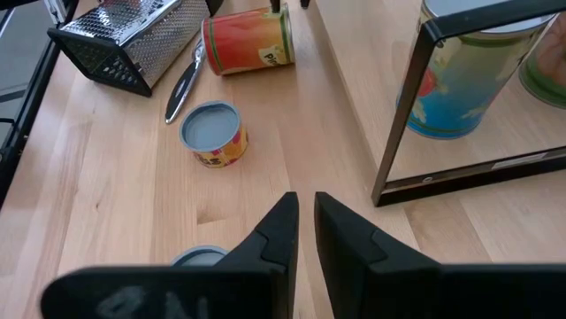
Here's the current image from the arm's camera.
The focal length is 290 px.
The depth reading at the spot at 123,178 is 31.8 cm.
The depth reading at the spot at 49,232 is 29.8 cm.
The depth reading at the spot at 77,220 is 30.0 cm.
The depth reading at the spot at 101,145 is 34.8 cm.
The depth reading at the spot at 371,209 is 25.5 cm.
